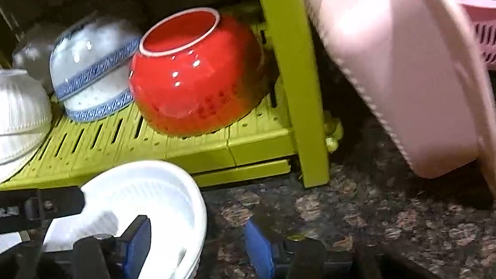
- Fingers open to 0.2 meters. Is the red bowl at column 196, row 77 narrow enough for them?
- yes
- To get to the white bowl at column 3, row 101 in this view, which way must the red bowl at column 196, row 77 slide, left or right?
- left
